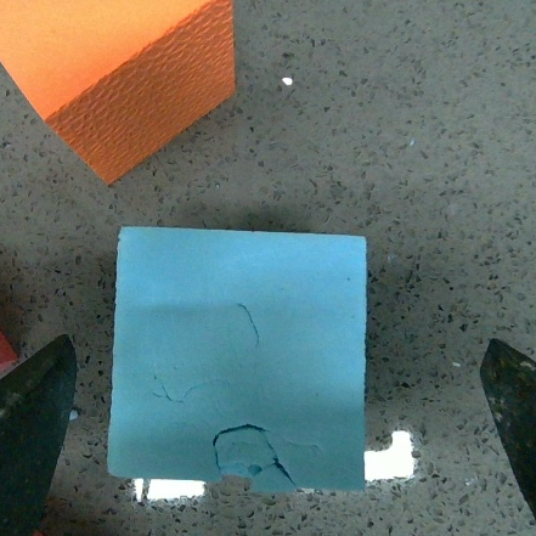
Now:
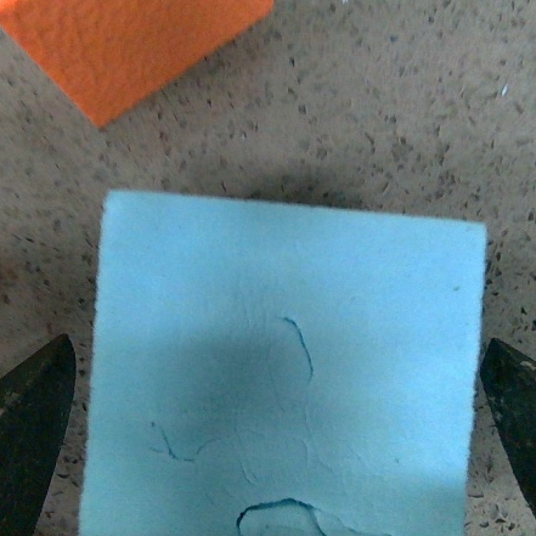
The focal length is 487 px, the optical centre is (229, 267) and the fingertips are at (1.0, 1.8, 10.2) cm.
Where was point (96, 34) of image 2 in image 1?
[108, 123]
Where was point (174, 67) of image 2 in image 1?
[163, 138]
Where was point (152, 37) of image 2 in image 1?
[146, 120]
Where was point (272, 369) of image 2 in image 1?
[231, 338]
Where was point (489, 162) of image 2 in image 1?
[404, 196]
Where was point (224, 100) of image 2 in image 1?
[201, 159]
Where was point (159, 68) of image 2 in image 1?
[152, 140]
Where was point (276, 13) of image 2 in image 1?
[238, 94]
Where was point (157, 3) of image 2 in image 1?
[149, 99]
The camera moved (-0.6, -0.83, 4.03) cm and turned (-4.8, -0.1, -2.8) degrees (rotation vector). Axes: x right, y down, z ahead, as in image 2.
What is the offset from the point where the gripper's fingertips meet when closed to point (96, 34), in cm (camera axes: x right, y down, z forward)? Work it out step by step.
In image 1: (108, 123)
Lens distortion: small
Corrected for the turn = (108, 123) rotated by (4.8, 0.1, 2.8) degrees = (114, 72)
Shift in y = 72 - 34 = 38 px
Pixels from centre = 72 - 267 = -195 px
Depth = (focal length * move down - pixels from centre * move ahead) / shift = (487 * (-0.83) - (-195) * 4.03) / 38 = (-404.21 - (-785.85)) / 38 = 381.64 / 38 = 10.0 cm
Right of the camera = (x - centre x) * depth / focal length = (96 - 229) * 10.0 / 487 = -2.7 cm
Down from the camera = (y - centre y) * depth / focal length = (34 - 267) * 10.0 / 487 = -4.8 cm
From the fingertips = (right, down, depth) - fingertips = (-2.7, -4.8, 10.0) - (1.0, 1.8, 10.2) = (-3.7, -6.6, -0.2) cm
Would closing now pinch that exact spot? no
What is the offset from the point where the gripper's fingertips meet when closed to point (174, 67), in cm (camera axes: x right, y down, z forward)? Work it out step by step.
In image 1: (163, 138)
Lens distortion: small
Corrected for the turn = (163, 138) rotated by (4.8, 0.1, 2.8) degrees = (170, 90)
Shift in y = 90 - 67 = 23 px
Pixels from centre = 90 - 267 = -177 px
Depth = (focal length * move down - pixels from centre * move ahead) / shift = (487 * (-0.83) - (-177) * 4.03) / 23 = (-404.21 - (-713.31)) / 23 = 309.1 / 23 = 13.4 cm
Right of the camera = (x - centre x) * depth / focal length = (174 - 229) * 13.4 / 487 = -1.5 cm
Down from the camera = (y - centre y) * depth / focal length = (67 - 267) * 13.4 / 487 = -5.5 cm
From the fingertips = (right, down, depth) - fingertips = (-1.5, -5.5, 13.4) - (1.0, 1.8, 10.2) = (-2.5, -7.3, 3.2) cm
Would closing now pinch that exact spot? no
